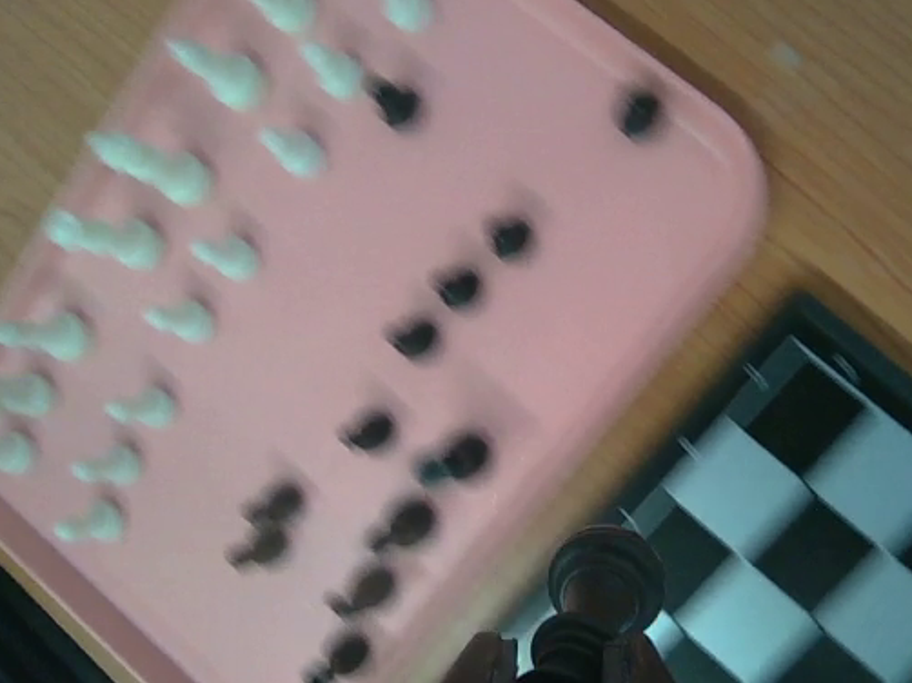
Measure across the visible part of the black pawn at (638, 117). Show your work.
True size ≈ 1.8 cm
Endpoints: (631, 139), (648, 89)
Apparent size = √((648 − 631)² + (139 − 89)²) = 53 px
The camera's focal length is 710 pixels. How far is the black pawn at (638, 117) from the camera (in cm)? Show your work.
Depth = focal length × true size ÷ apparent size = 710 × 1.8 ÷ 53 = 24.1 cm
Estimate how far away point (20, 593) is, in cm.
31.0
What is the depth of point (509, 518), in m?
0.261
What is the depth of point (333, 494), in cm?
27.5
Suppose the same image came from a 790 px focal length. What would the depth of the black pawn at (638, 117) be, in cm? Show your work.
Depth = focal length × true size ÷ apparent size = 790 × 1.8 ÷ 53 = 26.8 cm
